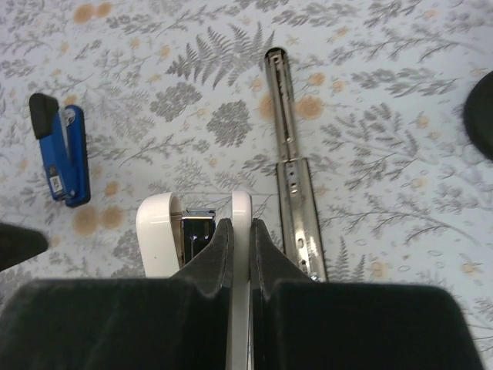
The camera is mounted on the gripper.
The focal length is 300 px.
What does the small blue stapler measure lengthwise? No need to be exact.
At its longest, the small blue stapler measures roughly 15 centimetres.
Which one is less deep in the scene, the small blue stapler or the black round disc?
Between the small blue stapler and the black round disc, the lens is nearest to the black round disc.
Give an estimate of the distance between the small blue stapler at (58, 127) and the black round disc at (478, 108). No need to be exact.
Measured point to point, the small blue stapler at (58, 127) and the black round disc at (478, 108) are 49 centimetres apart.
